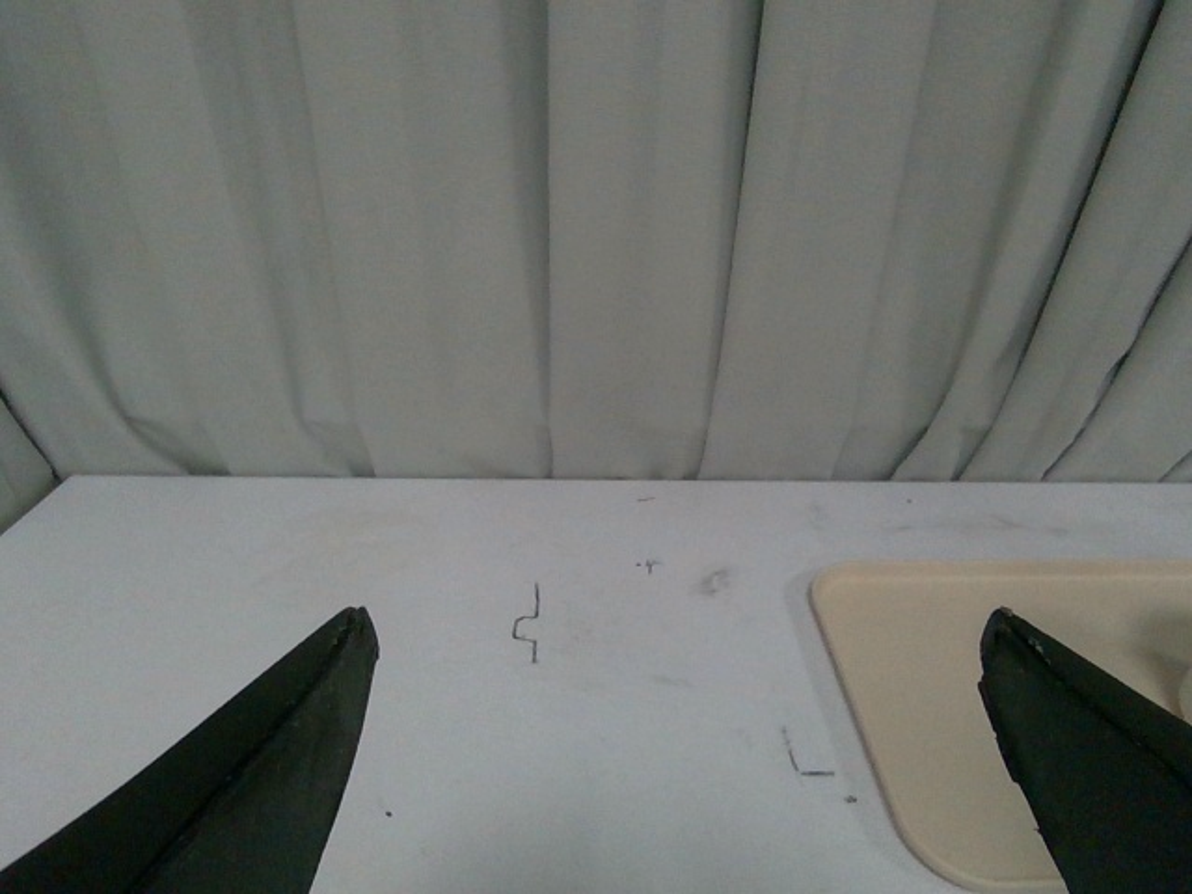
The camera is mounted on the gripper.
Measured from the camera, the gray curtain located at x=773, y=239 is four hundred seventy-four millimetres away.
